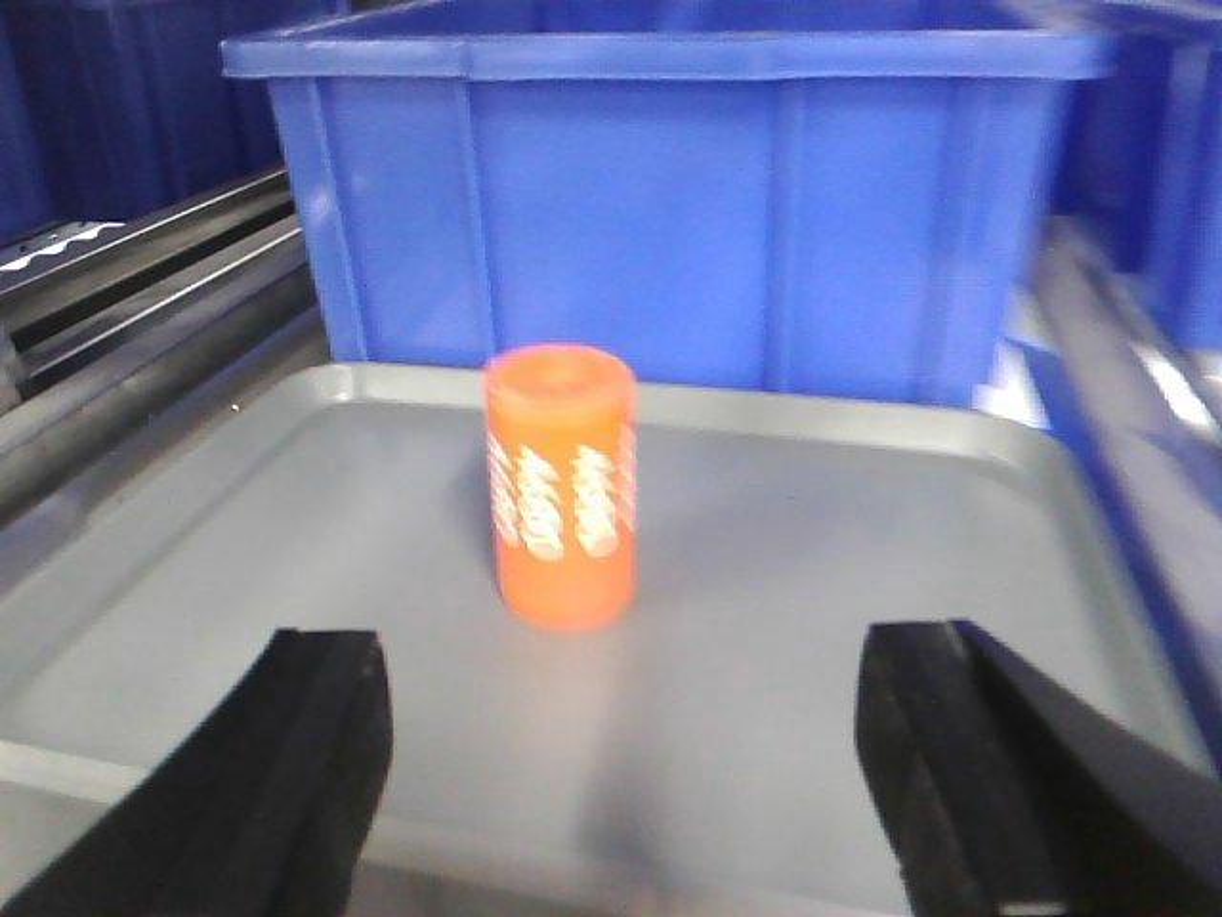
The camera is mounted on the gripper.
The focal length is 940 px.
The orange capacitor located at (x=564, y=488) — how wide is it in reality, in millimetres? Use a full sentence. The width of the orange capacitor located at (x=564, y=488) is 47 mm.
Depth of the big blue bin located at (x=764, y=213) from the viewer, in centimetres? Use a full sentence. Seen from the camera, the big blue bin located at (x=764, y=213) lies at a depth of 40.4 cm.
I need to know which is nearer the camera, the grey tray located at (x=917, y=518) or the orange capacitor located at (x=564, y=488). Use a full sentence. Of the two, the grey tray located at (x=917, y=518) and the orange capacitor located at (x=564, y=488), the one nearest the camera is the orange capacitor.
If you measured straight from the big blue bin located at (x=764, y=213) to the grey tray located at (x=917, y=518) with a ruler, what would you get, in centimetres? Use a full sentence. The distance of the big blue bin located at (x=764, y=213) from the grey tray located at (x=917, y=518) is about 14.3 cm.
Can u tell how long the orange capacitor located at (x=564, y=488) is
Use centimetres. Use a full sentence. In real life, the orange capacitor located at (x=564, y=488) is about 9.4 cm long.
